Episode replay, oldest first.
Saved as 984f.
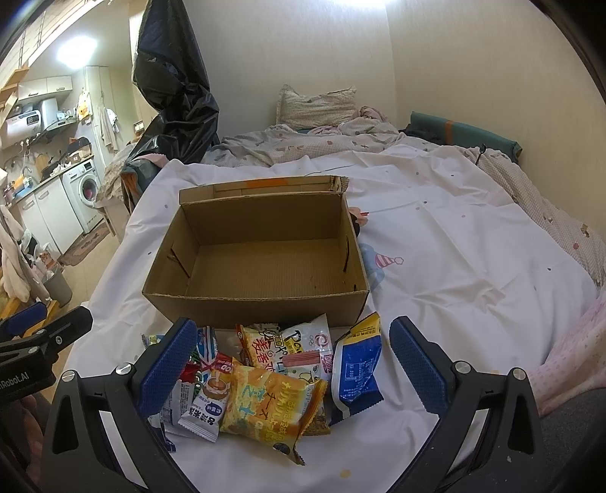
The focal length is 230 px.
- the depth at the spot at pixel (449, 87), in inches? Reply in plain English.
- The estimated depth of the spot at pixel (449, 87) from the camera is 37.5 in.
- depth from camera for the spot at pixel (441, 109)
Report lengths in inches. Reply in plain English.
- Along the camera's viewing axis, the spot at pixel (441, 109) is 43.8 in out.
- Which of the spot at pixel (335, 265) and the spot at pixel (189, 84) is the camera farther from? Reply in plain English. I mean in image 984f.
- Measured from the camera, the farther of the spot at pixel (335, 265) and the spot at pixel (189, 84) is the spot at pixel (189, 84).
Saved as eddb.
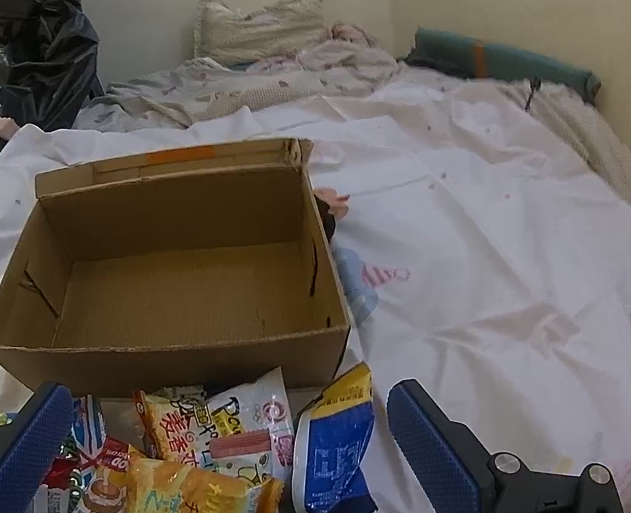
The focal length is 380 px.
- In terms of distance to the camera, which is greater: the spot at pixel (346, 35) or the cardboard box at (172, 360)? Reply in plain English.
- Measured from the camera, the farther of the spot at pixel (346, 35) and the cardboard box at (172, 360) is the spot at pixel (346, 35).
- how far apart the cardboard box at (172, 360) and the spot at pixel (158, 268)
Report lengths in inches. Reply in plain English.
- The 3D distance between the cardboard box at (172, 360) and the spot at pixel (158, 268) comes to 7.2 in.
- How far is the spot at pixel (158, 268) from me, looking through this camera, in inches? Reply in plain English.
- The spot at pixel (158, 268) lies at roughly 15.3 in from the camera.
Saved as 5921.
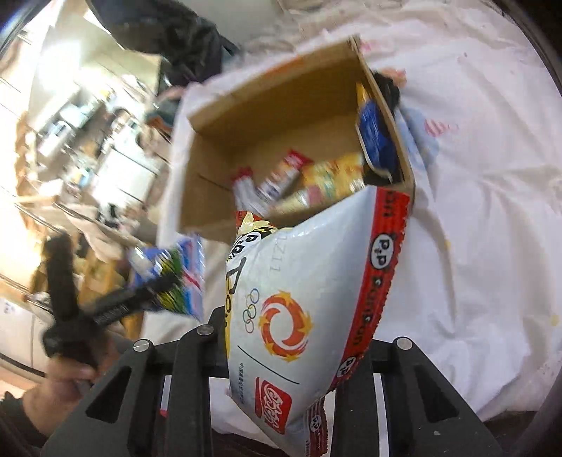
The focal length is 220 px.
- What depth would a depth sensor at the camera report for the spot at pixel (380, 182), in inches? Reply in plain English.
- The distance from the camera to the spot at pixel (380, 182) is 8.1 in.
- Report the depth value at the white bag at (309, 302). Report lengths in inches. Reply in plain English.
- Looking through the camera, the white bag at (309, 302) is about 1.9 in away.
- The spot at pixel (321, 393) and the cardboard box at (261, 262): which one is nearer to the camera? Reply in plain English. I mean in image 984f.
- Between the cardboard box at (261, 262) and the spot at pixel (321, 393), the nearer to the camera turns out to be the spot at pixel (321, 393).
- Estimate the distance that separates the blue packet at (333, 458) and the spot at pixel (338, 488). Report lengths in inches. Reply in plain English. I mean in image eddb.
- The distance separating the blue packet at (333, 458) and the spot at pixel (338, 488) is roughly 1.0 in.
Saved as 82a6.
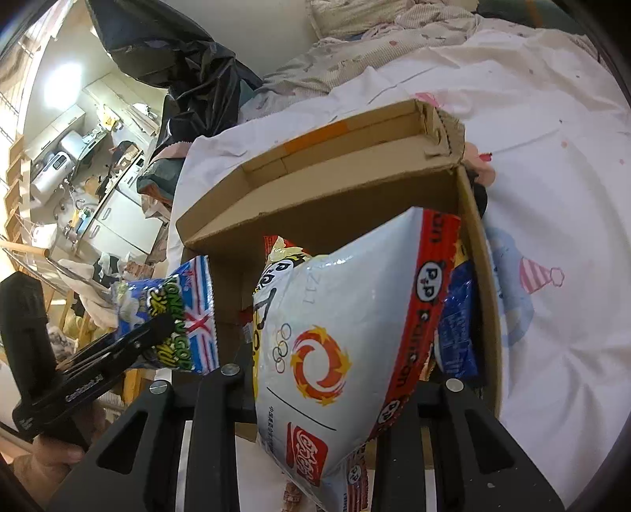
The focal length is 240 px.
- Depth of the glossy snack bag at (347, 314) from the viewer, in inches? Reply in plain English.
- Seen from the camera, the glossy snack bag at (347, 314) lies at a depth of 2.0 in.
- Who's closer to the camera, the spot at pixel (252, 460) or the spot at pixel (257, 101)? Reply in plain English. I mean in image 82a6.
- The nearer to the camera, of the spot at pixel (252, 460) and the spot at pixel (257, 101), is the spot at pixel (252, 460).
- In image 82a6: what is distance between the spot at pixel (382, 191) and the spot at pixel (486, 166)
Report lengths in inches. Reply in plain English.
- The vector from the spot at pixel (382, 191) to the spot at pixel (486, 166) has a length of 7.7 in.
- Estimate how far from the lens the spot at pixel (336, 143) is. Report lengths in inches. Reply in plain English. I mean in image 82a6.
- Seen from the camera, the spot at pixel (336, 143) lies at a depth of 11.9 in.
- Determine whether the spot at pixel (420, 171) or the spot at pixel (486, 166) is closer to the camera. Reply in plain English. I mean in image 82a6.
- Of the spot at pixel (420, 171) and the spot at pixel (486, 166), the one in front from the camera's view is the spot at pixel (420, 171).
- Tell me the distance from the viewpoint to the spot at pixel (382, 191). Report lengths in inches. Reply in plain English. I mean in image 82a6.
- Looking through the camera, the spot at pixel (382, 191) is about 6.3 in away.
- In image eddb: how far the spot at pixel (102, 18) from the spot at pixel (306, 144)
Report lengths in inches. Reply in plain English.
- The segment joining the spot at pixel (102, 18) and the spot at pixel (306, 144) has a length of 60.4 in.
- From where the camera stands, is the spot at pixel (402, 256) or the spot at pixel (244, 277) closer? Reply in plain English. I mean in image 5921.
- Between the spot at pixel (402, 256) and the spot at pixel (244, 277), the one more in the foreground is the spot at pixel (244, 277).
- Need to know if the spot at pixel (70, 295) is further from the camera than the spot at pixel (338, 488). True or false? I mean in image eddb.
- True
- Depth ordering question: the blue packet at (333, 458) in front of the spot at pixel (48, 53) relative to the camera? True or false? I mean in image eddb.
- True
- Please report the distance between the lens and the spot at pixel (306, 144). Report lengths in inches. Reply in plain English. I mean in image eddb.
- The range from the camera to the spot at pixel (306, 144) is 15.2 in.
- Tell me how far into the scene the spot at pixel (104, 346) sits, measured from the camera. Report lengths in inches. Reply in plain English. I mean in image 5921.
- The picture puts the spot at pixel (104, 346) at a depth of 6.0 in.
